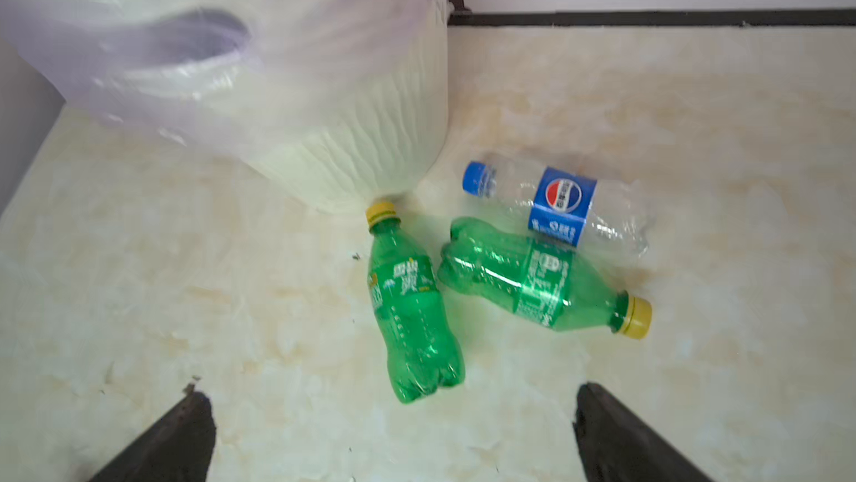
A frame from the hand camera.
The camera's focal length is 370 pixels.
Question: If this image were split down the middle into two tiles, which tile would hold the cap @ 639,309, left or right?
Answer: right

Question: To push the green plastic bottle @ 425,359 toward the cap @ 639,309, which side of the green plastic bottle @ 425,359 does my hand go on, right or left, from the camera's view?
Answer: left

